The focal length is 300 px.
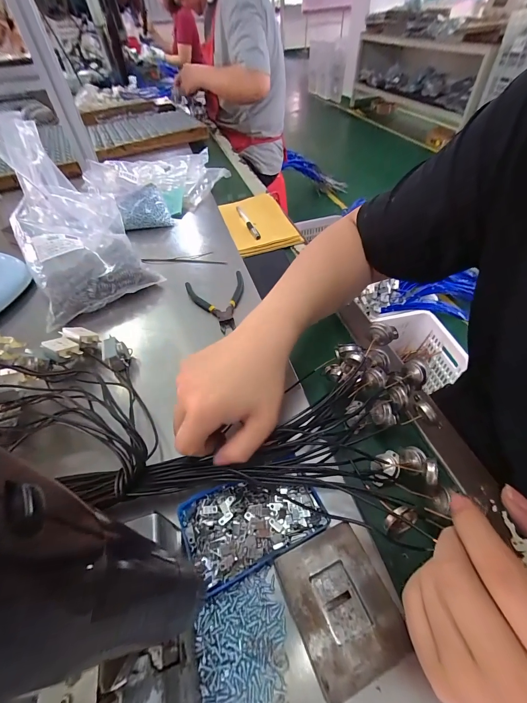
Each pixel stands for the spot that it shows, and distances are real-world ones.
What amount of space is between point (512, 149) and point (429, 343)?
0.992 m

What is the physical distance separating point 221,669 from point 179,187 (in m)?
0.796

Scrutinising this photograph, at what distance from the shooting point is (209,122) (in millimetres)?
1314

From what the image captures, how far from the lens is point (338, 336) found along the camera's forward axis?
467 millimetres

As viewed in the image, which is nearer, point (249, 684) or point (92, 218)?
point (249, 684)

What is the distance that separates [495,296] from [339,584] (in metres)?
0.273

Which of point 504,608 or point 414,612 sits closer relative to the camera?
point 504,608

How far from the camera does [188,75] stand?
3.661 feet

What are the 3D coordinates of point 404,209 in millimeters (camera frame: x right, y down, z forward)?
(146, -146, 312)

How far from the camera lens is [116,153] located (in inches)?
37.49

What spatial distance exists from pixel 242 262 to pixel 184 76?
1.109 meters

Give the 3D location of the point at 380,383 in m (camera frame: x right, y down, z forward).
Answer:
(0.119, 0.033, 0.307)

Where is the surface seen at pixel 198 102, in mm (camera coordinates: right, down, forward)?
(-271, -1028, 1251)

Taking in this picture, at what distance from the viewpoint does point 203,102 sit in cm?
123.3

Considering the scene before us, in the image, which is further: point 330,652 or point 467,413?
point 467,413

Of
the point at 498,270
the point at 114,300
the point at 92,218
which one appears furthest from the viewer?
the point at 92,218

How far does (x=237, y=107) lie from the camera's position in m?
1.223

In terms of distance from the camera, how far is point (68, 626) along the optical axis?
8.6 centimetres

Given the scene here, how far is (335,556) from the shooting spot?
8.66 inches

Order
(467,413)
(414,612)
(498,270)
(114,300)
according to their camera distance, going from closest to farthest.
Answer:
(414,612), (498,270), (467,413), (114,300)

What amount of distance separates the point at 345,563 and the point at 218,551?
0.098m

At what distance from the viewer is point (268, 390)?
25.2 centimetres

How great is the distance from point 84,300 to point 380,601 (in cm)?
48.2
